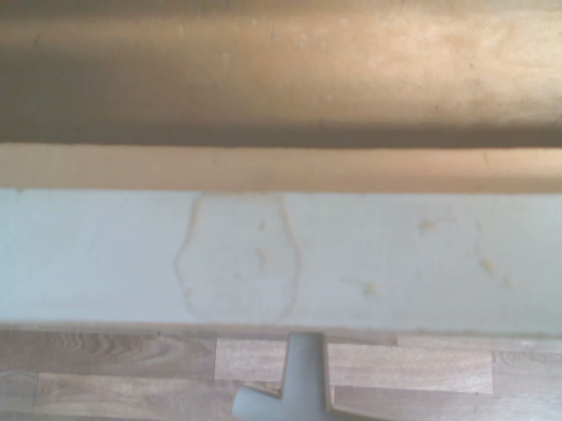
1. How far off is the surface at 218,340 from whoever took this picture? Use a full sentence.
The z-distance from the camera to the surface at 218,340 is 0.889 m.
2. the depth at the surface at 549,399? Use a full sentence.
The estimated depth of the surface at 549,399 from the camera is 0.837 m.
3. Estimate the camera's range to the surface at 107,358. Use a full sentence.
From where the picture was taken, the surface at 107,358 is about 0.895 m away.
